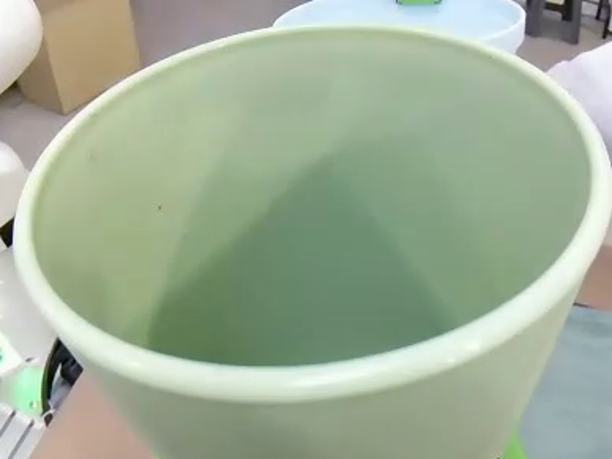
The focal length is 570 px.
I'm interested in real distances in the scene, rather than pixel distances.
Please give distance of the point at x=552, y=109 from the point at x=87, y=250. No need to be exact.
3 inches
Say which is nearer to the lens: the point at x=273, y=267 or the point at x=552, y=109.
A. the point at x=273, y=267
B. the point at x=552, y=109
B.
please estimate depth for the point at x=220, y=133
A. 2 inches
B. 8 inches
C. 4 inches
D. 15 inches
C.
When you look at this picture and think about how far things are from the camera, which would you say is nearer, the point at x=177, y=455 or the point at x=87, y=250?
A. the point at x=87, y=250
B. the point at x=177, y=455
B.
Less than 4 inches between the lens and the point at x=180, y=313?
A. Yes
B. No
B.
